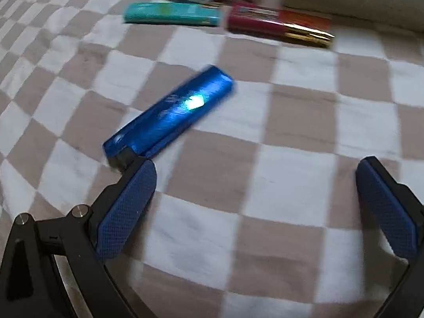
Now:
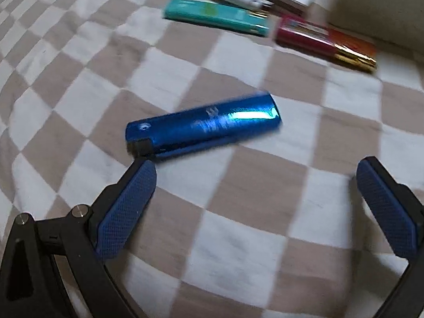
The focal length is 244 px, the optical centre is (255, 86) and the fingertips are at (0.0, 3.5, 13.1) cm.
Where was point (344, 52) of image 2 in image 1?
[295, 30]
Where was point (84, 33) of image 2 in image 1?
[56, 46]
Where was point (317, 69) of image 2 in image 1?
[268, 49]
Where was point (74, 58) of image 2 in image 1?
[48, 69]
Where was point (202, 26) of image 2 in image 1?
[159, 25]
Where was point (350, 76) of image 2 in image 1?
[303, 52]
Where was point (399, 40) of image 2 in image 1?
[359, 13]
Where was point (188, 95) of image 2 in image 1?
[144, 88]
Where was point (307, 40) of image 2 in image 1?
[257, 23]
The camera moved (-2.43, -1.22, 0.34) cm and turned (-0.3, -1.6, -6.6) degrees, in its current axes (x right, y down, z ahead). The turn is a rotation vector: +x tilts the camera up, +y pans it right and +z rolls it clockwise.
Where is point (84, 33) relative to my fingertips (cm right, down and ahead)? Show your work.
Match in image 1: (56, 46)
Lens distortion: too large to triangulate
Depth by eye ~ 15.8 cm
Right of the camera ~ -13.9 cm
Down from the camera ~ -4.3 cm
From the fingertips = (right, down, depth) - fingertips = (-13.9, -4.3, 15.8) - (0.0, 3.5, 13.1) = (-13.9, -7.8, 2.7) cm
Would closing now pinch that exact spot? no
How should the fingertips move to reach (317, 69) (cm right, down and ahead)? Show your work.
Match in image 1: (268, 49)
Lens distortion: small
Without the rotation = (268, 49) rotated by (0.3, 1.6, 6.6) degrees = (279, 50)
Disparity in x = 279 - 317 = -38 px
Pixels from centre = 279 - 255 = 24 px
Depth = (focal length * move right - pixels from centre * move ahead) / disparity = (244 * (-2.43) - 24 * 0.34) / (-38) = (-592.92 - 8.16) / (-38) = -601.08 / (-38) = 15.8 cm
Right of the camera = (x - centre x) * depth / focal length = (317 - 255) * 15.8 / 244 = 4.0 cm
Down from the camera = (y - centre y) * depth / focal length = (69 - 86) * 15.8 / 244 = -1.1 cm
From the fingertips = (right, down, depth) - fingertips = (4.0, -1.1, 15.8) - (0.0, 3.5, 13.1) = (4.0, -4.6, 2.7) cm
Would closing now pinch that exact spot? no
